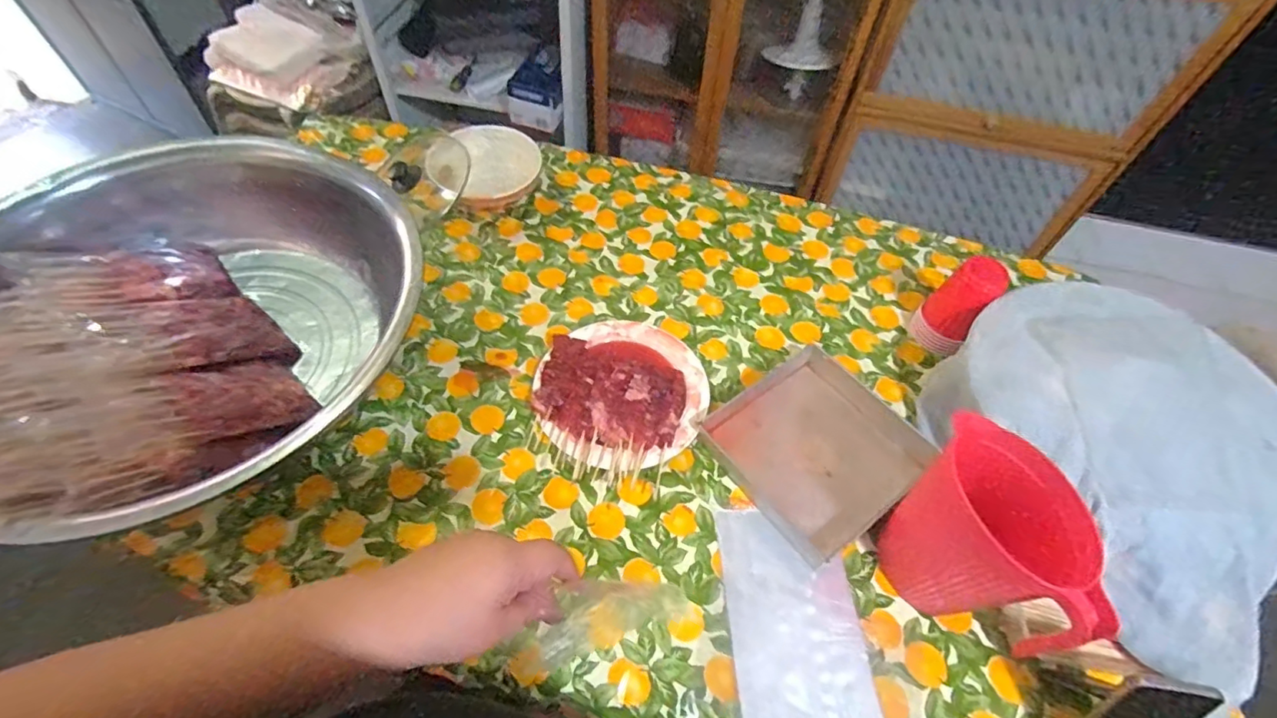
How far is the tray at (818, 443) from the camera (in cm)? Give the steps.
Edge pixels: (747, 387), (875, 523)
Physical size ≈ 26.2 cm
Size in the image = sqrt((875 - 747)^2 + (523 - 387)^2) = 187 px
Focal length ≈ 550 px
Distance from the camera = focal length * physical size / size in the image = 550 * 26.2 / 187 = 77.1 cm
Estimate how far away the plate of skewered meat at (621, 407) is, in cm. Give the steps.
Edge pixels: (532, 396), (710, 396)
Physical size ≈ 26.1 cm
Size in the image = 710 - 532 = 178 px
Distance from the camera = focal length * physical size / size in the image = 550 * 26.1 / 178 = 80.6 cm
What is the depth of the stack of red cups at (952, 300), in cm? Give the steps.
Edge pixels: (995, 259), (921, 346)
Physical size ≈ 17.8 cm
Size in the image = sqrt((995 - 921)^2 + (346 - 259)^2) = 114 px
Distance from the camera = focal length * physical size / size in the image = 550 * 17.8 / 114 = 85.9 cm
